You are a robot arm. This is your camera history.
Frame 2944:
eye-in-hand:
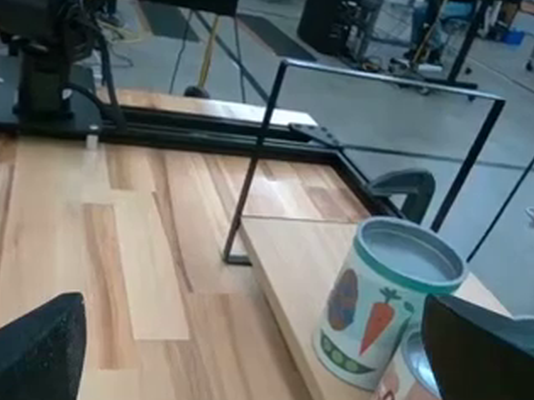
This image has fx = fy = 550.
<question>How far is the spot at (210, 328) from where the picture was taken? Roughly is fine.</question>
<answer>Close to 41cm.</answer>
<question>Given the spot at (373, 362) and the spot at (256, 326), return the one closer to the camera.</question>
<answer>The spot at (373, 362) sits closer.</answer>
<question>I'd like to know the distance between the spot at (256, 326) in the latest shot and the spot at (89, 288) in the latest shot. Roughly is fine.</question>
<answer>It's about 13cm.</answer>
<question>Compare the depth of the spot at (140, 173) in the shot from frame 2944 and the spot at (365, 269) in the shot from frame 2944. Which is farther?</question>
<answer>That's the spot at (140, 173) in the shot from frame 2944.</answer>
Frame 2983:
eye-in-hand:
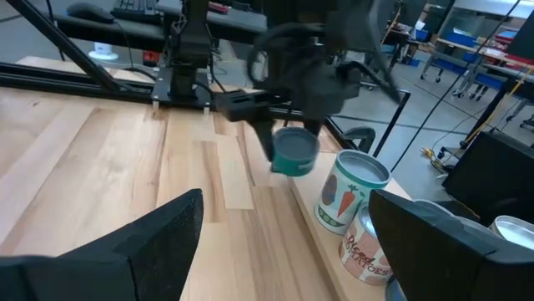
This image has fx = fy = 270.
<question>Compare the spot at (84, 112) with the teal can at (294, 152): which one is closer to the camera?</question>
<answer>I'd say the teal can at (294, 152).</answer>
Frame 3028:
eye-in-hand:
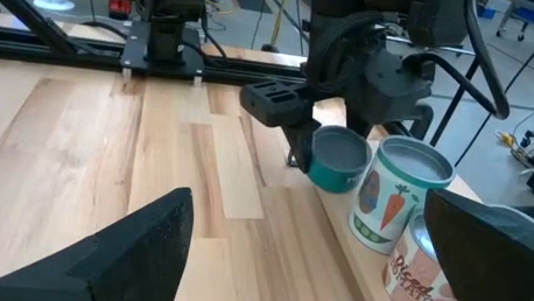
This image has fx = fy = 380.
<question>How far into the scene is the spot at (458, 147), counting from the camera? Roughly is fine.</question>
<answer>Roughly 244cm.</answer>
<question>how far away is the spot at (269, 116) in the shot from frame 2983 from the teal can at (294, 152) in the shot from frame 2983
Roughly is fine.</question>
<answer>Straight line: 7cm.</answer>
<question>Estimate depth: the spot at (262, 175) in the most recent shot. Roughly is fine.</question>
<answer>I'd say 46cm.</answer>
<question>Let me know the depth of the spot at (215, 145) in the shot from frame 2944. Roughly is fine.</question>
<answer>About 67cm from the camera.</answer>
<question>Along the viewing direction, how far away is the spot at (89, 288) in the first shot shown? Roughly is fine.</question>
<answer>It's about 41cm away.</answer>
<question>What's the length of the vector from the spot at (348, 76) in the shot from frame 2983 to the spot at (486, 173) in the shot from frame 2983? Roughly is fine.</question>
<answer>About 225cm apart.</answer>
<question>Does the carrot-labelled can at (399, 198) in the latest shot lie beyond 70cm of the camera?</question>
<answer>no</answer>
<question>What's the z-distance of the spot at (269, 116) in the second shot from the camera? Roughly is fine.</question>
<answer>Around 32cm.</answer>
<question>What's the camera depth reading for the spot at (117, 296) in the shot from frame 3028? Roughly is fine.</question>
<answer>It's 7cm away.</answer>
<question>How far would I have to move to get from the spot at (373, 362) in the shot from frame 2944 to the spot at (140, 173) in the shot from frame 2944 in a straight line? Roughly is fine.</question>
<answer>I'd say 35cm.</answer>
